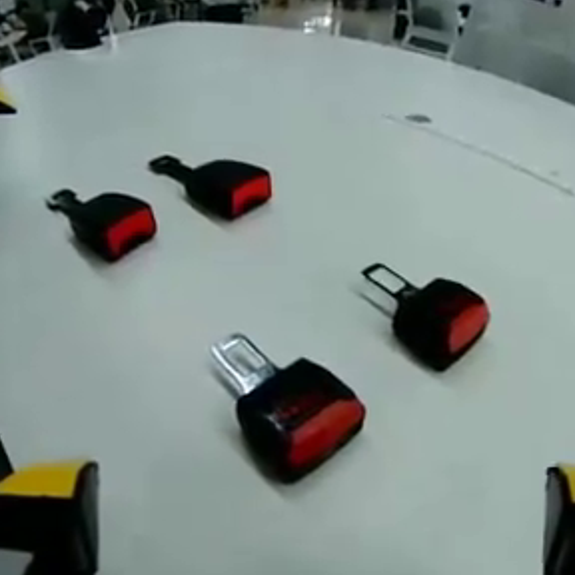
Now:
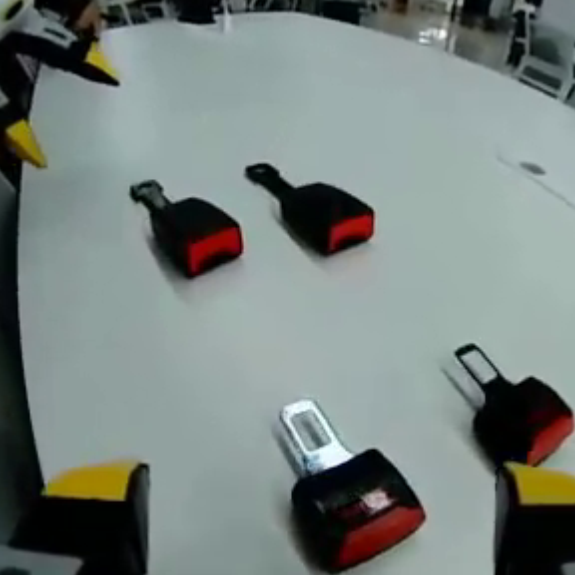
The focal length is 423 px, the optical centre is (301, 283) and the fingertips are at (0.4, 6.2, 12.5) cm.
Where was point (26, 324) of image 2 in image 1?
out of view
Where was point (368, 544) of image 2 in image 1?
[315, 440]
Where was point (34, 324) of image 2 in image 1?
out of view
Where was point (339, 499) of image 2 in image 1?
[280, 406]
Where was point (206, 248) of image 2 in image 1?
[123, 231]
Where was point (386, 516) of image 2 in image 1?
[327, 412]
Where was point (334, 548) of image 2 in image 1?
[282, 449]
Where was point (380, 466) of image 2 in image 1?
[312, 371]
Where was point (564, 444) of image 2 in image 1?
[484, 334]
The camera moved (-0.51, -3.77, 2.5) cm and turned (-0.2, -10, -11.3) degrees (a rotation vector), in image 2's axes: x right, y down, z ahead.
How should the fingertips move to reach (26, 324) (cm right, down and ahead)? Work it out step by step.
In image 1: out of view, so can't triangulate
Depth ≈ 25.0 cm
Right of the camera ≈ -19.2 cm
Down from the camera ≈ 2.9 cm
Offset = (right, down, depth) − fingertips = (-19.2, 2.9, 25.0) − (0.4, 6.2, 12.5) = (-19.6, -3.3, 12.5) cm
If I closed now, would that point be between the fingertips? no
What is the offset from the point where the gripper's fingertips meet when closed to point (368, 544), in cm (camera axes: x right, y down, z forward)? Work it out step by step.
In image 1: (315, 440)
Lens distortion: too large to triangulate
Depth ≈ 15.4 cm
Right of the camera ≈ 2.8 cm
Down from the camera ≈ 11.1 cm
Offset = (right, down, depth) − fingertips = (2.8, 11.1, 15.4) − (0.4, 6.2, 12.5) = (2.4, 4.9, 2.9) cm
If I closed now, would that point be between the fingertips? no
